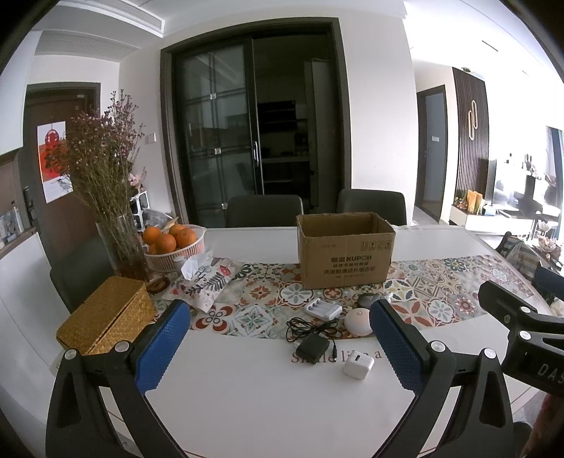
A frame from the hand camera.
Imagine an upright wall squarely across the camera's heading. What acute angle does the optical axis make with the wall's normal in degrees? 24
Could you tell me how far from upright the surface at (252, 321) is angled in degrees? 90
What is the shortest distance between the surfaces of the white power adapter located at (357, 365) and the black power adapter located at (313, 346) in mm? 49
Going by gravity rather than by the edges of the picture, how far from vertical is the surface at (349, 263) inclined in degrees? 3
